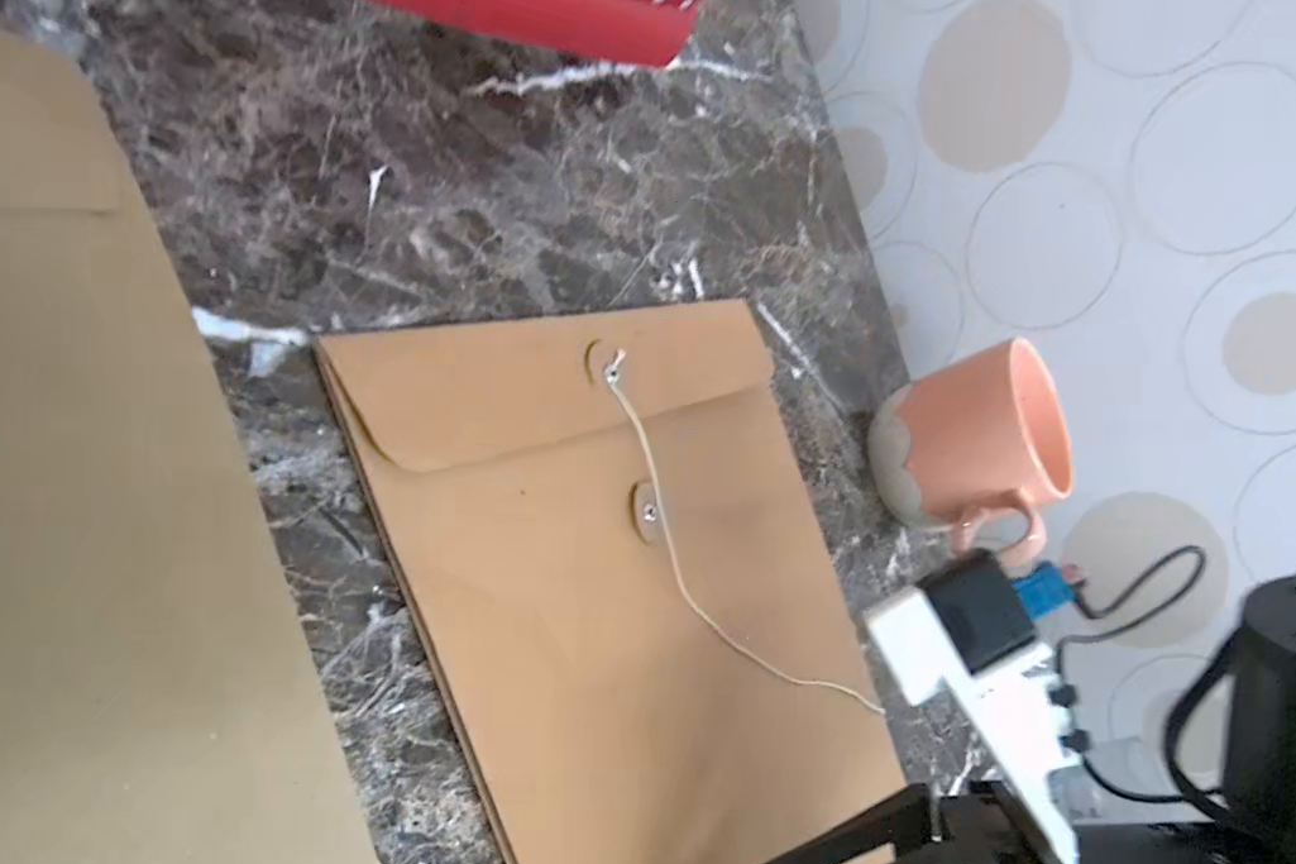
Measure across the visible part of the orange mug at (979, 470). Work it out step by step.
Real size ≈ 11.8 cm
Endpoints: (889, 506), (1067, 436)
Apparent size = sqrt((1067 - 889)^2 + (506 - 436)^2) = 191 px
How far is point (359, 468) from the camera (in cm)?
25.0
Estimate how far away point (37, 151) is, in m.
0.200
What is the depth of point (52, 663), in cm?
17.9
